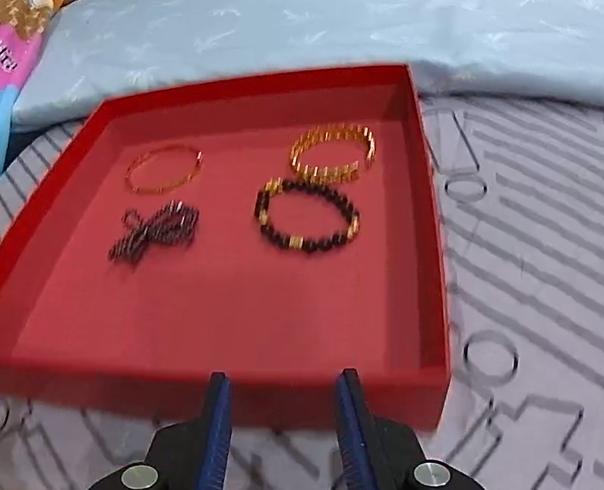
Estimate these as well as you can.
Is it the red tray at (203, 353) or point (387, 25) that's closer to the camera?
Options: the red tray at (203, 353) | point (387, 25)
the red tray at (203, 353)
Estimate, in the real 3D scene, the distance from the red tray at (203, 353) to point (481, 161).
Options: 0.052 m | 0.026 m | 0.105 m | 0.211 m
0.211 m
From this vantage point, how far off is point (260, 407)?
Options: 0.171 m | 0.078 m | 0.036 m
0.171 m
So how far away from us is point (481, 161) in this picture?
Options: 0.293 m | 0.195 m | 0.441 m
0.293 m
